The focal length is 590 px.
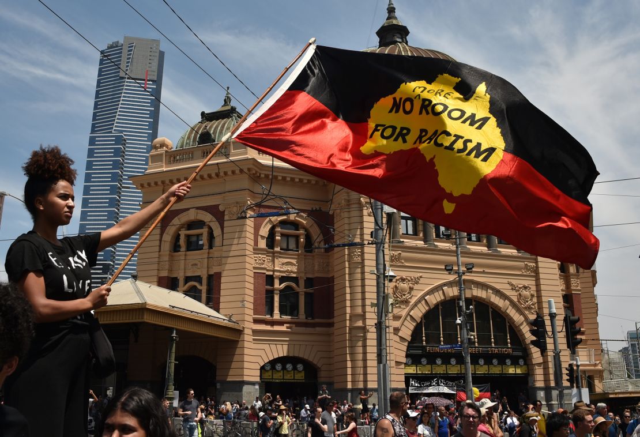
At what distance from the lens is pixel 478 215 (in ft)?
24.7

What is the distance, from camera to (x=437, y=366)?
34156mm

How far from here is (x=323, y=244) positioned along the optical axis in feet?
113

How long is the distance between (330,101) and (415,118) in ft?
3.90

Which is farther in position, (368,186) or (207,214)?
(207,214)

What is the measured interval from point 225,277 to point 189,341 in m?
3.99

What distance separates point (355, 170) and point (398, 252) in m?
27.1

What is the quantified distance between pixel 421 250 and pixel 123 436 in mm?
33354

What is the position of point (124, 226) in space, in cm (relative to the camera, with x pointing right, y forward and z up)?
(-135, 410, -5)

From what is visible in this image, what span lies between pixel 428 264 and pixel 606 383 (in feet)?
61.7

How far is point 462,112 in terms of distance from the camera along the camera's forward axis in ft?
26.2

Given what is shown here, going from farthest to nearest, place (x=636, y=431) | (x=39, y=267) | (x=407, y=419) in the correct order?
(x=407, y=419)
(x=636, y=431)
(x=39, y=267)

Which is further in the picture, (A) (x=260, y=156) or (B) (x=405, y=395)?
(A) (x=260, y=156)

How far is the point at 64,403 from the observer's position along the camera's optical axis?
123 inches

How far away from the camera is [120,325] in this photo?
3175 centimetres

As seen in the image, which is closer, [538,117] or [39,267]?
[39,267]

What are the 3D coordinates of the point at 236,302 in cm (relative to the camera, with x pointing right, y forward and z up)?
(-455, 3225, -458)

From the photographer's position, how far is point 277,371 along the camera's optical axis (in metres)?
32.6

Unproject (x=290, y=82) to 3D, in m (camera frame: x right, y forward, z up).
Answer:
(-0.40, 8.01, 1.84)

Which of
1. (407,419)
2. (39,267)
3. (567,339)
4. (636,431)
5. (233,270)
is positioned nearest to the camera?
(39,267)

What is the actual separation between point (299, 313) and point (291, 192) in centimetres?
714

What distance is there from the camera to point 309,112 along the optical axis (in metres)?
8.00

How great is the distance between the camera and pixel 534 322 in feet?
62.4
